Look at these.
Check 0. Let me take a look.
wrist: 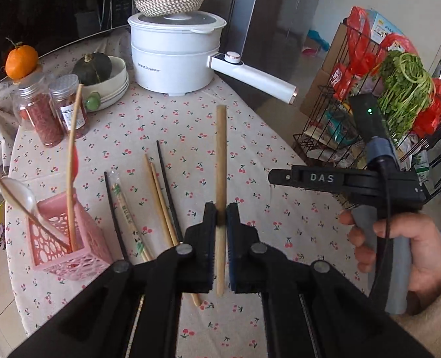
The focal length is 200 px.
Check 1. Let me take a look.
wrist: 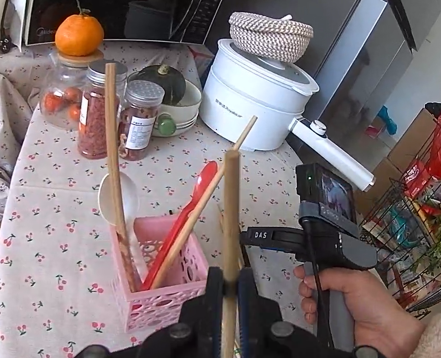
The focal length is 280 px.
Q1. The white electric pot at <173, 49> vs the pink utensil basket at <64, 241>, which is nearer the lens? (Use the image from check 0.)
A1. the pink utensil basket

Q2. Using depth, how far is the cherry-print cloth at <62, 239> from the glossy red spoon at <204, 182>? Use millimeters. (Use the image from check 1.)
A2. 193 mm

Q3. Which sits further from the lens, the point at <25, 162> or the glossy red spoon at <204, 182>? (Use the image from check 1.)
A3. the point at <25, 162>

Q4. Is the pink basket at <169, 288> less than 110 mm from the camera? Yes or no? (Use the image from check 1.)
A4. no

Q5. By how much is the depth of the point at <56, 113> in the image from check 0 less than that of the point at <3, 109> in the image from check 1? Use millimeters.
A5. 124 mm

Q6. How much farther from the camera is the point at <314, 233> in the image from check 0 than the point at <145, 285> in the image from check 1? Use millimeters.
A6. 70 mm

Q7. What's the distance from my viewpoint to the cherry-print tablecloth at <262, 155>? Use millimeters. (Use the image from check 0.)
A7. 391 mm

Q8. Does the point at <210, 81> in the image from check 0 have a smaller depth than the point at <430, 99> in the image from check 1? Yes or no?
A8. yes

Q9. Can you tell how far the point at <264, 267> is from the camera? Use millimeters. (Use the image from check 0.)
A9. 73 mm

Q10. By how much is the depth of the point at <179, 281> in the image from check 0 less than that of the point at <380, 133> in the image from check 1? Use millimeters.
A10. 2305 mm

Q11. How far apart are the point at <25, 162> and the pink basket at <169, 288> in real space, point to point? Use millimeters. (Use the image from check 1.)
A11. 316 mm

